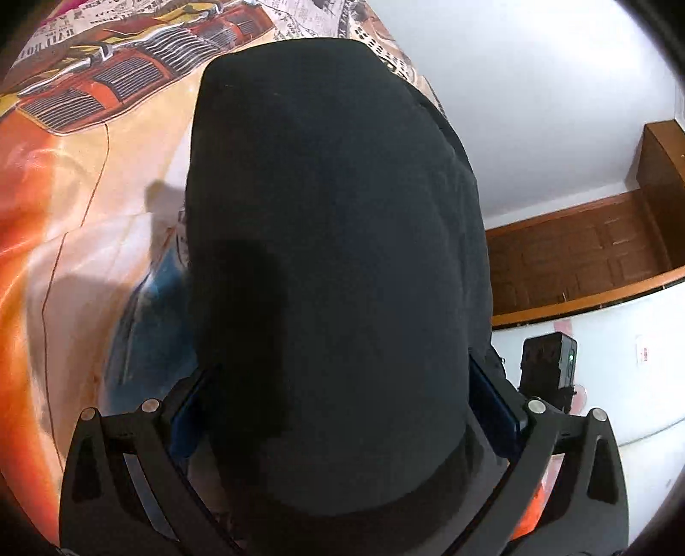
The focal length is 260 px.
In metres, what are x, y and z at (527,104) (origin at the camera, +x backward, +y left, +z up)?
(-0.956, -1.018, 0.958)

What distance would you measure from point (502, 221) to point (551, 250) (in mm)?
516

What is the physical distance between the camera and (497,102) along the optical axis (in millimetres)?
1018

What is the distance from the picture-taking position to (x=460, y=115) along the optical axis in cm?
116.8

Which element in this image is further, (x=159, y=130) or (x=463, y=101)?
(x=463, y=101)

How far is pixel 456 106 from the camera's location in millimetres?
1117

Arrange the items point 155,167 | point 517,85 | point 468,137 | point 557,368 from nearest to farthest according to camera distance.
point 155,167
point 557,368
point 517,85
point 468,137

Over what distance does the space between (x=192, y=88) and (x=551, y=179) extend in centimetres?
219.4

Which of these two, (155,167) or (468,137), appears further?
(468,137)

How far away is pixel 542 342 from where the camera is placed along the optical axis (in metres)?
0.243

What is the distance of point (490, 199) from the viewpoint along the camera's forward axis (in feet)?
5.886

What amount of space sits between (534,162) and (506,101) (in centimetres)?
57.6

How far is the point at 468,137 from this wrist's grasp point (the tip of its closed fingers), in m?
1.647

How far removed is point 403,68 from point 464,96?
1029 millimetres

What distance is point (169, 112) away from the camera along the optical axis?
0.124 m

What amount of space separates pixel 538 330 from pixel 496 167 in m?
1.114

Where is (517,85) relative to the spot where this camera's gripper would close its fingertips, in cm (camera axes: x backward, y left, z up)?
(-73.8, -90.8, 103.4)

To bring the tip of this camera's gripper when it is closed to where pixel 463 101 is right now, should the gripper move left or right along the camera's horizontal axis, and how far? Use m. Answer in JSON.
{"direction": "right", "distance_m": 0.639}

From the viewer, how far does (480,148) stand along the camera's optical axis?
135.8cm

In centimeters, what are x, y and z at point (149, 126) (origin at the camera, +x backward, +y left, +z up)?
(-11.2, 12.4, 9.6)

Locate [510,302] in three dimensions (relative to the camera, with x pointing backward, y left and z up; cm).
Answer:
(-168.9, -125.0, -19.6)

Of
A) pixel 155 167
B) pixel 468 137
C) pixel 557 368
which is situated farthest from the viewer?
pixel 468 137

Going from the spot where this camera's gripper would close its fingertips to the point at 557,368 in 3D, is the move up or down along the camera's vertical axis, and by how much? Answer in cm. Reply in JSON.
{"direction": "down", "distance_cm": 6.3}

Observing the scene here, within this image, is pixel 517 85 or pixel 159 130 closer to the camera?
pixel 159 130

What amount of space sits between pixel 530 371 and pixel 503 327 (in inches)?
43.69

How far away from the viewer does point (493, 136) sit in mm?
1242

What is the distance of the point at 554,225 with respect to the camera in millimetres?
1588
